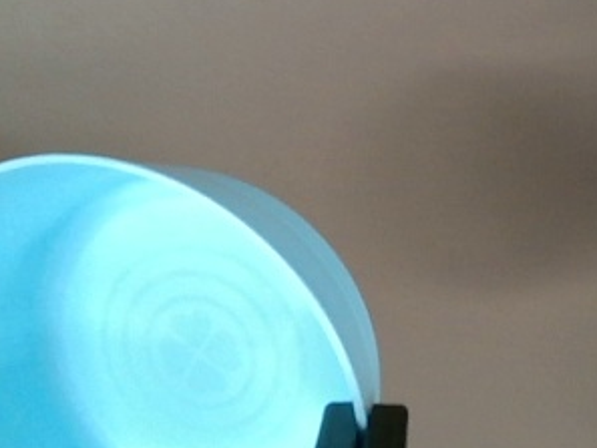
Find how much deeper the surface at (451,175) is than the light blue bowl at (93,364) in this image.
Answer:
0.209 metres
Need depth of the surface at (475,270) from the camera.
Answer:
0.441 metres
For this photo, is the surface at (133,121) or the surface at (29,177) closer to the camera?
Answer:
the surface at (29,177)
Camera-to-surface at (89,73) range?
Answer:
0.451 metres
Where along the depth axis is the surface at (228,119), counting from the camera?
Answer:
0.442 metres
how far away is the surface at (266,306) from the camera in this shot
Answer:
0.200 metres
